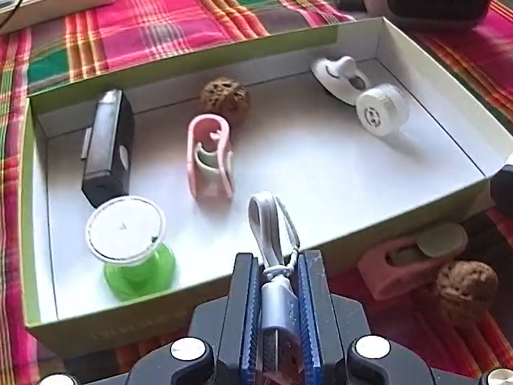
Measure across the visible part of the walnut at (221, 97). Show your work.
Real span ≈ 2.8 cm
Opposite edges: (203, 89), (249, 110)
Span in pixels = sqrt((249 - 203)^2 + (110 - 89)^2) = 51 px
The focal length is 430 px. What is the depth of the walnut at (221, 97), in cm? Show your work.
Distance from the camera = focal length * real span / span in pixels = 430 * 2.8 / 51 = 23.6 cm
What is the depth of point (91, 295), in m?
0.170
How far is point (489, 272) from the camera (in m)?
0.155
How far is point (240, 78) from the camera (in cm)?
26.6
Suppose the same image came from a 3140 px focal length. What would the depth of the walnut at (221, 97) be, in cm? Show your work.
Distance from the camera = focal length * real span / span in pixels = 3140 * 2.8 / 51 = 172.4 cm
